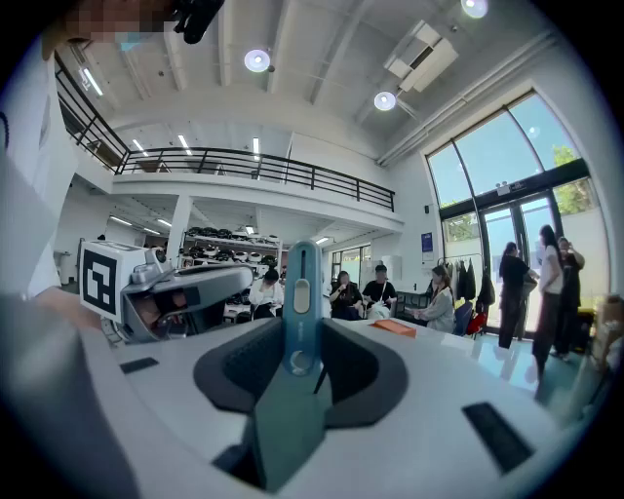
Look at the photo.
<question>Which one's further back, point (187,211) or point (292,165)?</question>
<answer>Checking point (187,211) against point (292,165), the farther from the camera turns out to be point (292,165).</answer>
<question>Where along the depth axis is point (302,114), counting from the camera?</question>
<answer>The depth of point (302,114) is 328 cm.</answer>
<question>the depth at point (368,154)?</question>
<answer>Measured from the camera, point (368,154) is 374 cm away.</answer>
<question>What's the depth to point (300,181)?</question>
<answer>The camera is separated from point (300,181) by 300 cm.</answer>
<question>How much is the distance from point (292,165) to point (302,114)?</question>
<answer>Measured in 3D, the distance from point (292,165) to point (302,114) is 192 cm.</answer>
